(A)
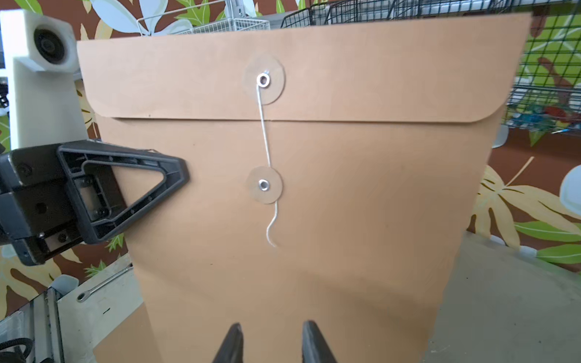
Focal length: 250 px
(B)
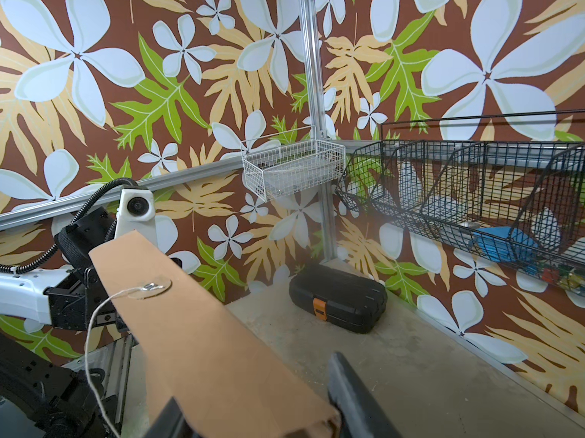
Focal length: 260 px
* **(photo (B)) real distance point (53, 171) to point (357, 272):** 0.901 m.
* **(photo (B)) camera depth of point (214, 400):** 0.069 m.
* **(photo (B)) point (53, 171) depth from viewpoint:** 0.551 m.
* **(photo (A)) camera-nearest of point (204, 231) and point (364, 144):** Point (364, 144).
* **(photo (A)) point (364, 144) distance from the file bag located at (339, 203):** 0.036 m.
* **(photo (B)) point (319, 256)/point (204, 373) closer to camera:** Point (204, 373).
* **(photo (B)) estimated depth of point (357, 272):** 0.904 m.
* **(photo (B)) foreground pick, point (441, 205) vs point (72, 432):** Point (72, 432).
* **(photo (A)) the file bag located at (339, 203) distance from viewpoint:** 0.154 m.
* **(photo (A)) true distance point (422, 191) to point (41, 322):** 0.778 m.
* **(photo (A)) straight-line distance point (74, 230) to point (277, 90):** 0.166 m.
